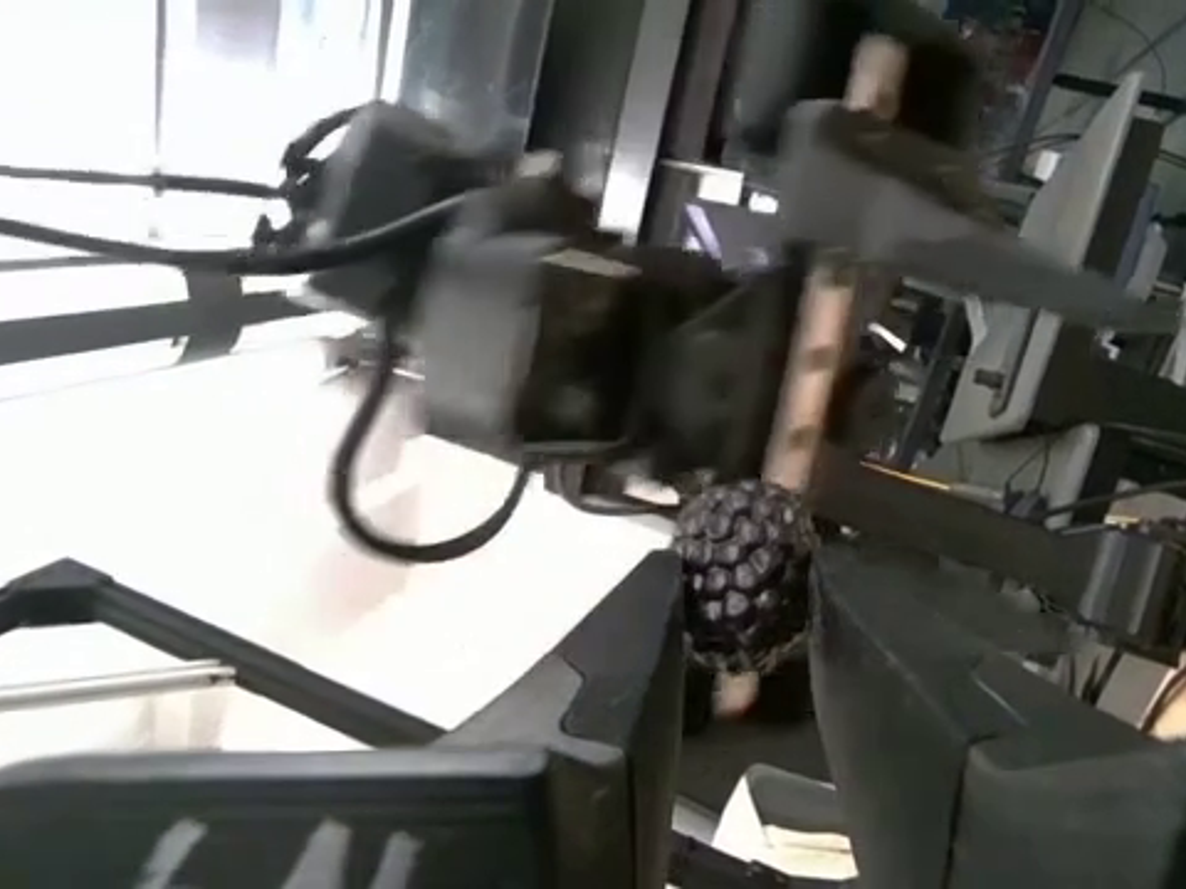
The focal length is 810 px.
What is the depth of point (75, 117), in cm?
177.9
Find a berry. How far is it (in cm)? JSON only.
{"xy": [742, 532], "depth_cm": 10.6}
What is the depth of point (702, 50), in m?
3.367
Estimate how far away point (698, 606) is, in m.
0.104
